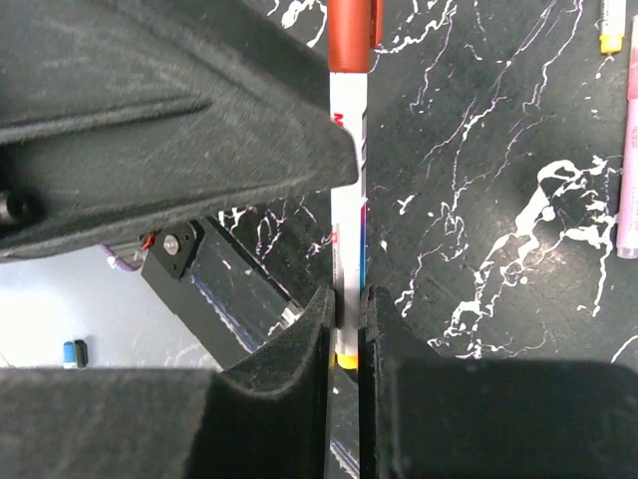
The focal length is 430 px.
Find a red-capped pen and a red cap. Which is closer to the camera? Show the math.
Red-capped pen: pixel (348, 235), depth ≈ 13.0 cm
Red cap: pixel (365, 27), depth ≈ 10.6 cm
Depths: 10.6 < 13.0
Answer: red cap
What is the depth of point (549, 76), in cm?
23.5
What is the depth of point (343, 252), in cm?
13.3
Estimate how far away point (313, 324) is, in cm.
10.3
